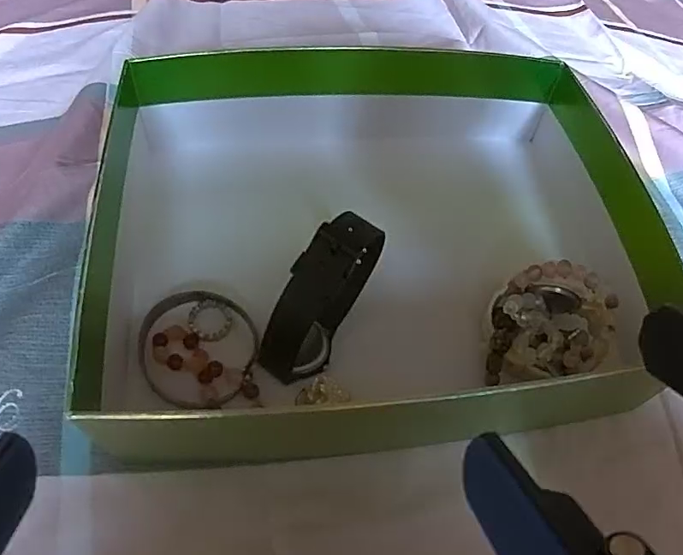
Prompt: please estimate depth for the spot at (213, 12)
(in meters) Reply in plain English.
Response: Roughly 0.42 meters.

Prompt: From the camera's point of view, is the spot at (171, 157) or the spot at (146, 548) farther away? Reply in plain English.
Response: The spot at (171, 157) sits farther back.

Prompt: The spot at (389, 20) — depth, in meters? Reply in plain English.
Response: Roughly 0.44 meters.

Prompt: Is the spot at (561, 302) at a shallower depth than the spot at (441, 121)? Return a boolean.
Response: True

